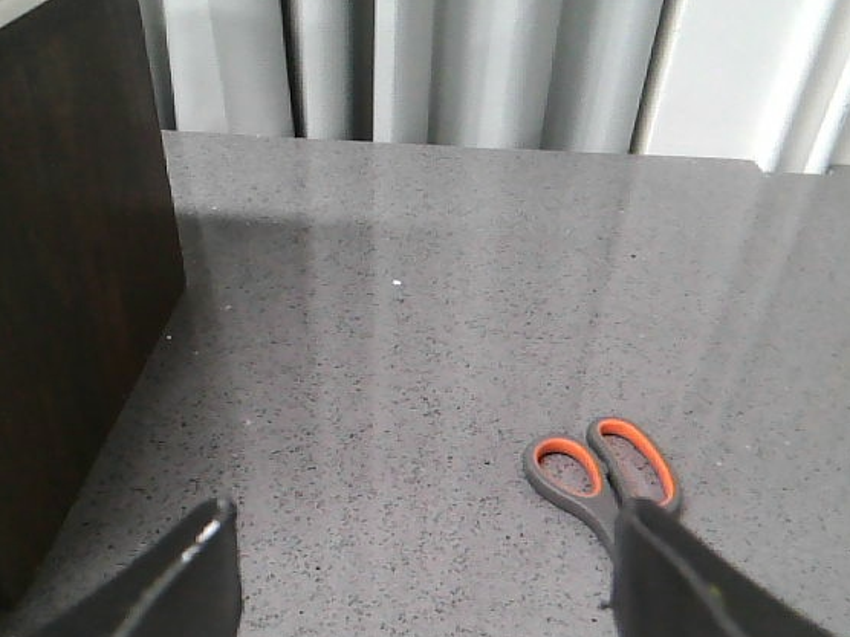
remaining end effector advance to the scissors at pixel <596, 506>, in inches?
8.8
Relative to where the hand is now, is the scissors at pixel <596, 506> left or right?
right
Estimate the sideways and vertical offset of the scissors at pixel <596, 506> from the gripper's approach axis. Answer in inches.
right by 3.3, down by 5.3
